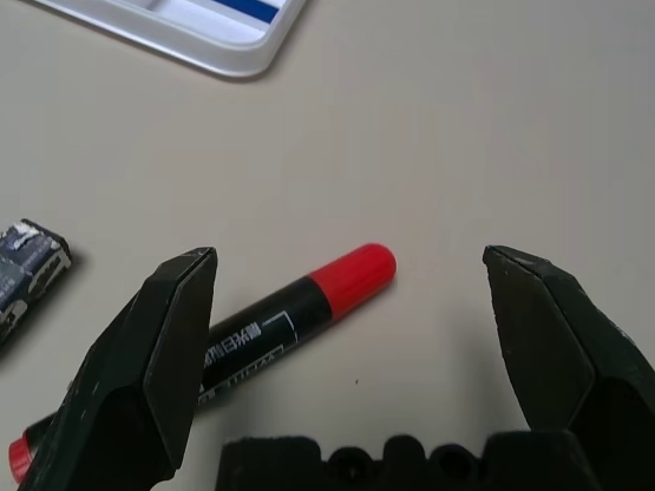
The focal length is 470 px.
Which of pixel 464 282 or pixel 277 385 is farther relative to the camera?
pixel 464 282

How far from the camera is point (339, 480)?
2.43 inches

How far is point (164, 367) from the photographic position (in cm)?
8.5

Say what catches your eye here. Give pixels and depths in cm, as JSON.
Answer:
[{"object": "red-and-black marker", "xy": [288, 321], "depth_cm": 14.4}]

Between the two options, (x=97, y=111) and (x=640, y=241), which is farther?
(x=640, y=241)

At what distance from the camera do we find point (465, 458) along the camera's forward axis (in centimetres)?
6.4

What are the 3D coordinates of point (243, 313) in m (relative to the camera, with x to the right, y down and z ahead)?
(-0.026, 0.021, 0.143)

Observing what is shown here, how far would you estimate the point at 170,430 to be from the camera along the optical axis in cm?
8.9

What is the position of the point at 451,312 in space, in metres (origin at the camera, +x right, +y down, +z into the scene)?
(0.046, 0.025, 0.174)

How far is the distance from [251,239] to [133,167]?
0.053 metres

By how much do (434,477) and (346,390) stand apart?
95 mm

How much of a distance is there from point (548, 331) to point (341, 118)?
0.137 metres

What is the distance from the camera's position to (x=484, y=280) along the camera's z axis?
18.3 cm

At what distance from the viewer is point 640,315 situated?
0.621ft

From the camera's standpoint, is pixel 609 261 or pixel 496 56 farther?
pixel 496 56

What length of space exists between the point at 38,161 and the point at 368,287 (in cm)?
12.6

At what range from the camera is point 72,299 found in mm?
148

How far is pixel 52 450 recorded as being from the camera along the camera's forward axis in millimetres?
66
